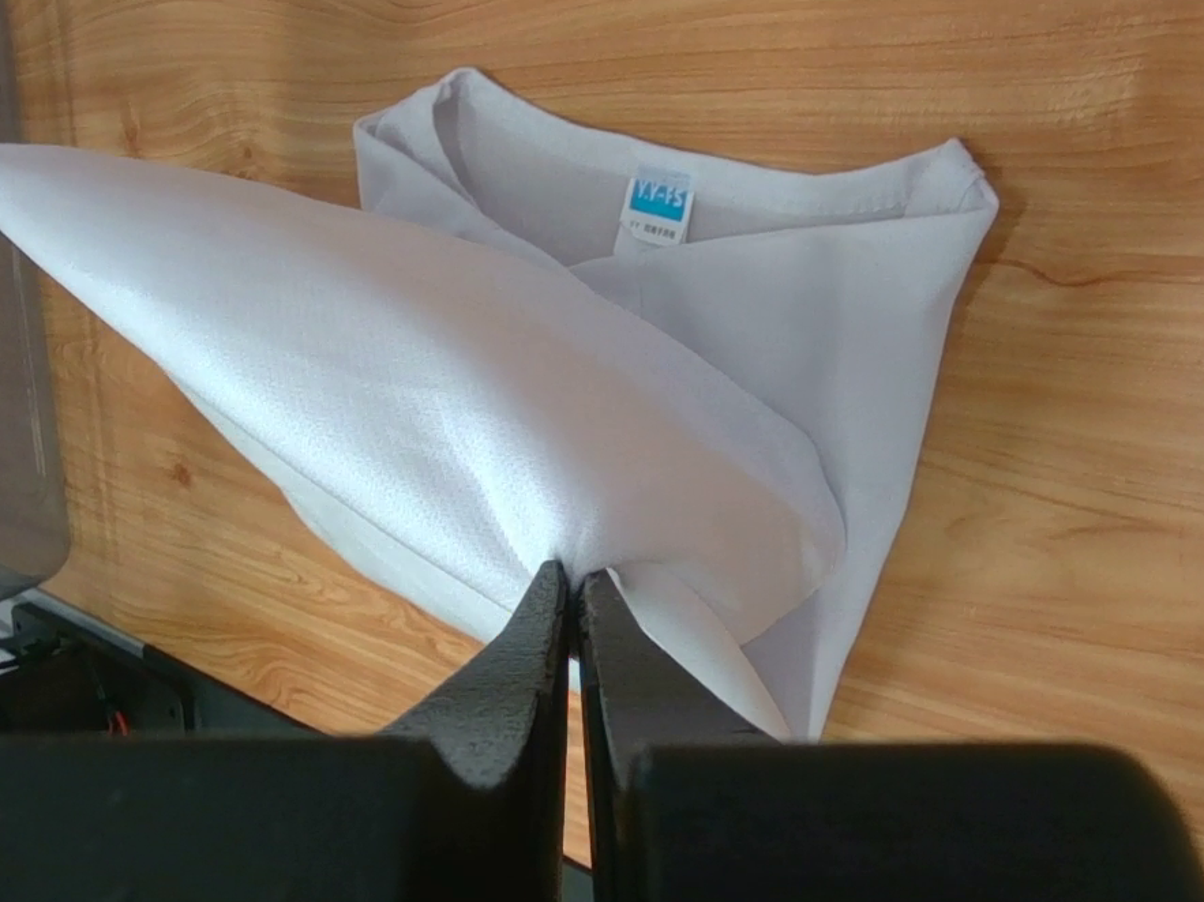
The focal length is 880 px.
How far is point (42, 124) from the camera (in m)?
0.483
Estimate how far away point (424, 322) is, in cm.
17.8
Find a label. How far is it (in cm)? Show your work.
Location: (659, 203)
Endpoints: (650, 245), (663, 172)
Apparent size = sqrt((663 - 650)**2 + (245 - 172)**2) = 74 px
Physical size ~ 2.3 cm
Depth = focal length * physical size / apparent size = 880 * 2.3 / 74 = 27.4 cm
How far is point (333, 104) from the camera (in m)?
0.360
